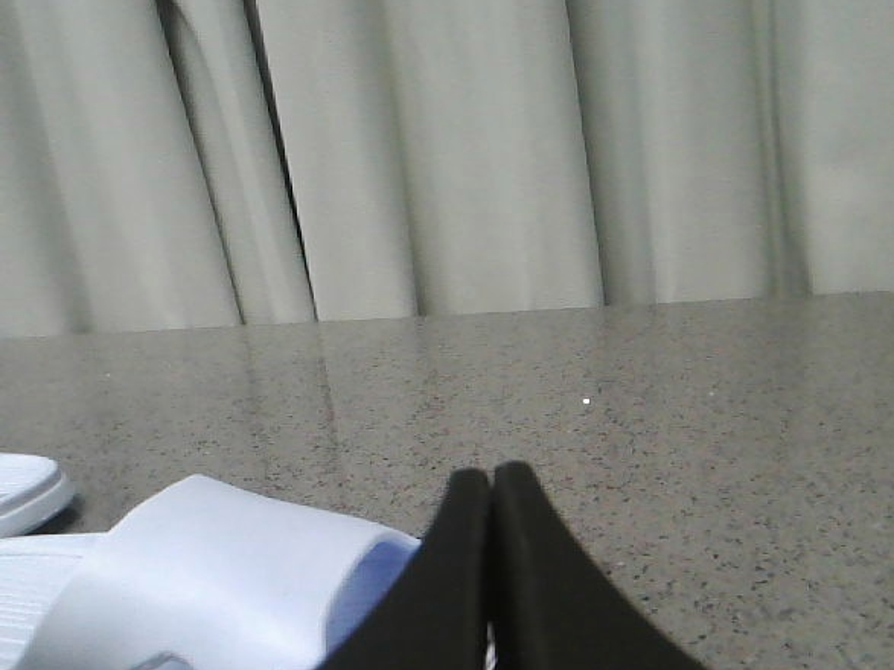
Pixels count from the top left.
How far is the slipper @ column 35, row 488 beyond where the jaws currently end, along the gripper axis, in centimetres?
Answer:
21.0 cm from the fingertips.
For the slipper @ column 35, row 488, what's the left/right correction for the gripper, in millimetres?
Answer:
Probably 214 mm to the left.
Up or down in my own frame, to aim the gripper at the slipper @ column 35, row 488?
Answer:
Shift down.
